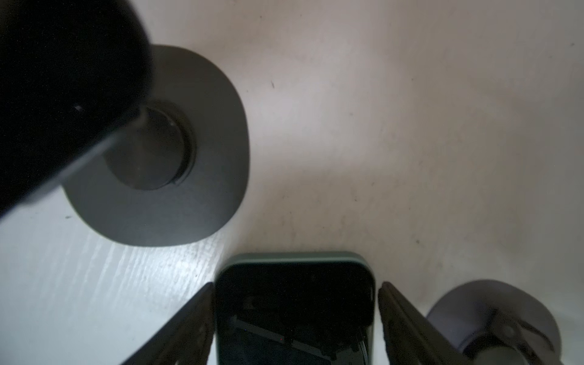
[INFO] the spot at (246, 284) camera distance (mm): 91
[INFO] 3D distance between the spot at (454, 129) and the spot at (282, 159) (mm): 83
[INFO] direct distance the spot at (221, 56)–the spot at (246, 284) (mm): 93
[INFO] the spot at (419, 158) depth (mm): 98
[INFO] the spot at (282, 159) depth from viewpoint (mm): 93
